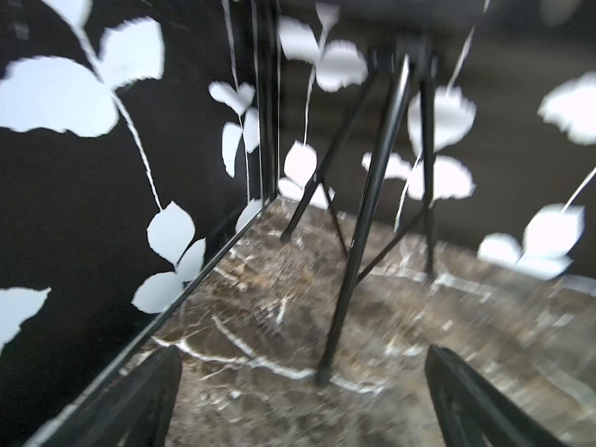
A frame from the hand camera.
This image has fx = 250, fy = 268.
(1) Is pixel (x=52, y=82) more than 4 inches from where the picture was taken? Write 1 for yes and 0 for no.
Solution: 1
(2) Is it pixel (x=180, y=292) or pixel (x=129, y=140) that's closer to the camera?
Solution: Pixel (x=129, y=140)
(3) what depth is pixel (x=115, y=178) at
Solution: ~11 inches
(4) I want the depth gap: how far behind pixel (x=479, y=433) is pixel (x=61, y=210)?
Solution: ~6 inches
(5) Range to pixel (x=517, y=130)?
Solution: ~14 inches
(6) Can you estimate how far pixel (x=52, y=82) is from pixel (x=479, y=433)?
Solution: ~13 inches
